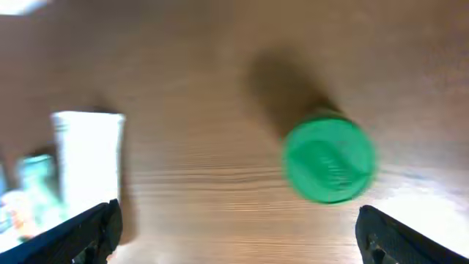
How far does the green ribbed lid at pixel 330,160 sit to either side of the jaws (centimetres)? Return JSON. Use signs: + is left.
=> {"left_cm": -6.9}
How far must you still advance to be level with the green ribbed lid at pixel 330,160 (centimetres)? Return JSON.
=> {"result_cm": 7.2}
